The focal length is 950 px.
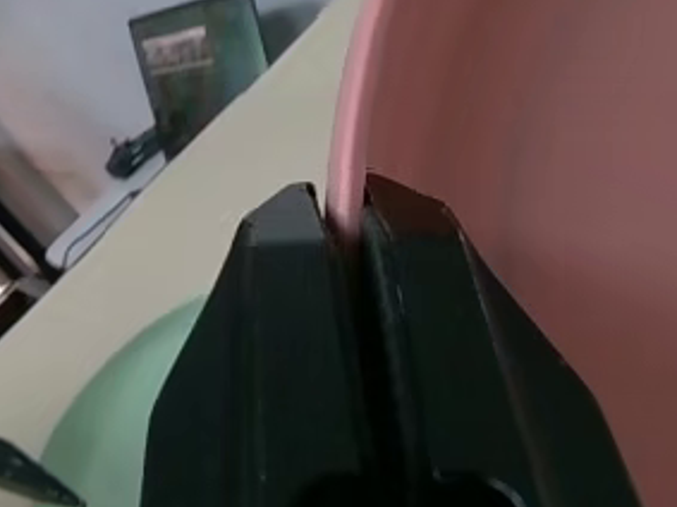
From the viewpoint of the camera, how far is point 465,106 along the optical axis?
0.120 metres

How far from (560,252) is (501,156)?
15 mm

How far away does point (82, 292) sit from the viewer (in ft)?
2.506

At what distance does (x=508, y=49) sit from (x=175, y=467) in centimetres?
7.9

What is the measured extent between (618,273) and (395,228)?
0.059m

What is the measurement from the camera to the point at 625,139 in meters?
0.134

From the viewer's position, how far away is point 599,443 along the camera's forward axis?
2.76 inches

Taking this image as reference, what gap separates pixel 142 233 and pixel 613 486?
2.435 ft

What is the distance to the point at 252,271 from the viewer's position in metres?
0.077

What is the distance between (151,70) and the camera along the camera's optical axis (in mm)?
1245

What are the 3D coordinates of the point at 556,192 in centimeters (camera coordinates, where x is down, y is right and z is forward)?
(-0.8, 2.9, 12.9)

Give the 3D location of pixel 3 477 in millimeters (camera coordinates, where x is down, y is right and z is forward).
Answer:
(92, -138, 392)

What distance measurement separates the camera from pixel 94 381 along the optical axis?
62.1 cm

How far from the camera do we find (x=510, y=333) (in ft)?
0.246

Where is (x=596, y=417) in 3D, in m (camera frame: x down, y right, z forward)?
(0.011, 0.018, 0.072)

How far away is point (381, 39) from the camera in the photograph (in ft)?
0.293
